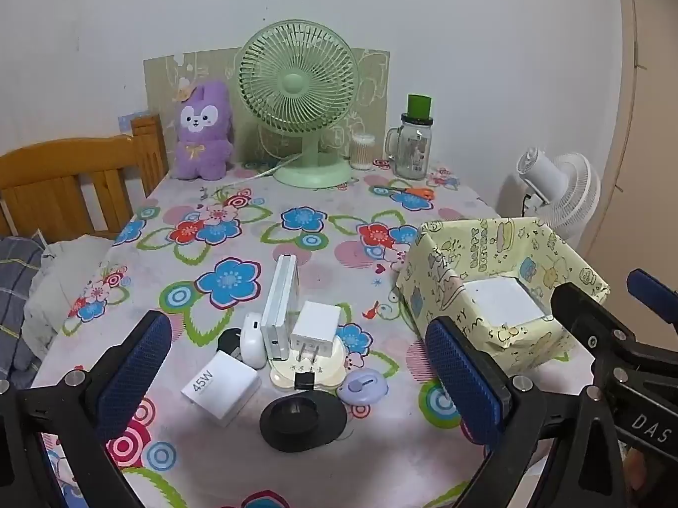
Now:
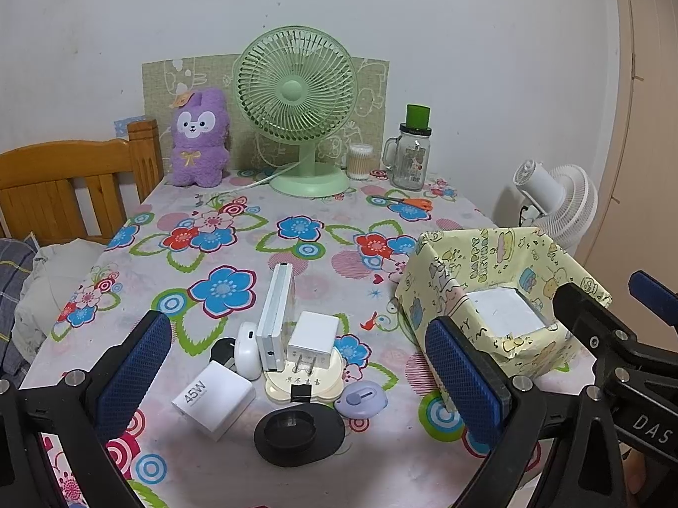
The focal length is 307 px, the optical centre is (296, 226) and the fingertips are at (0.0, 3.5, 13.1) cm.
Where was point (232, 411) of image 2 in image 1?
[239, 399]
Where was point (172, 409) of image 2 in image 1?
[182, 397]
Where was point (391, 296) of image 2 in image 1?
[392, 285]
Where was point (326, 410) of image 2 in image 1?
[329, 397]
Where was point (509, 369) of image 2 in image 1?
[506, 360]
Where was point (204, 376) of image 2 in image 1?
[212, 366]
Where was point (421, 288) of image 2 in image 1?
[421, 278]
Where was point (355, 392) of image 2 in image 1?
[357, 379]
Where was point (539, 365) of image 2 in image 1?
[537, 355]
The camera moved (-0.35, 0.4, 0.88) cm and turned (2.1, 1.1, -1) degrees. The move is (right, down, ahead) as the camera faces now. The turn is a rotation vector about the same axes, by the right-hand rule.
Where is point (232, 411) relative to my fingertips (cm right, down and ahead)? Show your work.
In image 1: (239, 399)
Lens distortion: too large to triangulate
Estimated depth ≈ 20.4 cm
Right of the camera ≈ -5.0 cm
Down from the camera ≈ 14.5 cm
From the fingertips = (right, down, depth) - fingertips = (-5.0, 14.5, 20.4) - (0.0, 3.5, 13.1) = (-5.0, 11.0, 7.3) cm
Would the fingertips close on that exact spot? no
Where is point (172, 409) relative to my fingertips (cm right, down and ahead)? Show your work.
In image 1: (182, 397)
Lens distortion: too large to triangulate
Estimated depth ≈ 21.6 cm
Right of the camera ≈ -10.7 cm
Down from the camera ≈ 15.9 cm
From the fingertips = (right, down, depth) - fingertips = (-10.7, 15.9, 21.6) - (0.0, 3.5, 13.1) = (-10.7, 12.4, 8.5) cm
Would the fingertips close on that exact spot? no
